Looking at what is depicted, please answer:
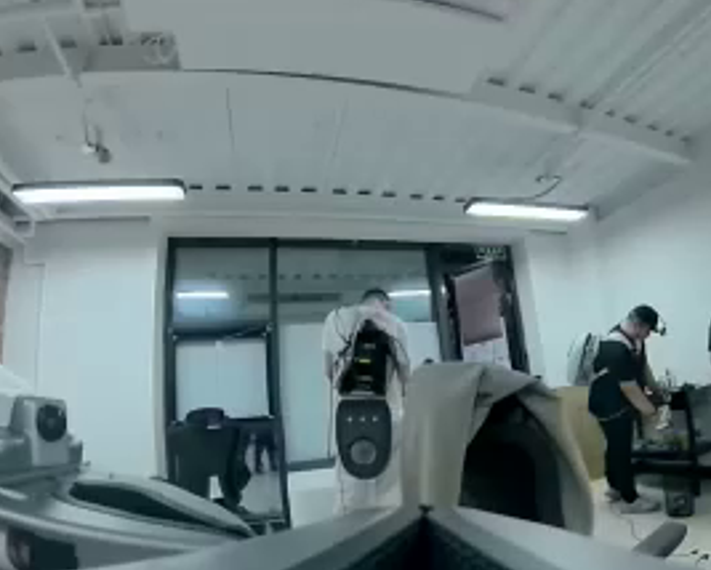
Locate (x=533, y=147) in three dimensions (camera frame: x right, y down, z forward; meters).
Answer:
(1.359, -1.100, 2.883)

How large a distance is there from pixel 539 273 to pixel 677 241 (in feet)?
4.571

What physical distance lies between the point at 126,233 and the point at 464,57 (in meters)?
2.928

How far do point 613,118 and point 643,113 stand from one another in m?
0.243

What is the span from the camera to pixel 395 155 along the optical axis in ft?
9.958

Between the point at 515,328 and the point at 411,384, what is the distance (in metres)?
3.411

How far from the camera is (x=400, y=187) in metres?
3.499

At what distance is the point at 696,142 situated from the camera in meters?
2.563

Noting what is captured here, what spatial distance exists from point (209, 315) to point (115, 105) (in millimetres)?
1843

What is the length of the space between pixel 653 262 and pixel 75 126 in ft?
15.102

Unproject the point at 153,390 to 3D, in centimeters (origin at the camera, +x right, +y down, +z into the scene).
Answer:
(-156.5, 77.5, 295.6)

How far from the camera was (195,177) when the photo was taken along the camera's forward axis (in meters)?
3.164

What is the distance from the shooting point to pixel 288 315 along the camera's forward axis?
3.620 meters

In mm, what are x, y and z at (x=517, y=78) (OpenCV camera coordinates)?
(948, -1286, 2206)

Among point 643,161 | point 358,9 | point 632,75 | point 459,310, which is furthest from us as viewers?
point 459,310

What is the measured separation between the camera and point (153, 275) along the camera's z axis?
3198 mm

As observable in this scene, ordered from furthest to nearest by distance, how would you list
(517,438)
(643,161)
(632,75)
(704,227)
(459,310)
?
(459,310) → (643,161) → (704,227) → (632,75) → (517,438)

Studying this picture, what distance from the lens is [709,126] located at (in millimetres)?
2395

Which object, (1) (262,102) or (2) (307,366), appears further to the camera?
(2) (307,366)

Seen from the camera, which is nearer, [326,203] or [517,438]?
[517,438]

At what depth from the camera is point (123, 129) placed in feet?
8.157

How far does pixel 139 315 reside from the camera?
308.5 centimetres

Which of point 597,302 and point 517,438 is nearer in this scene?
point 517,438
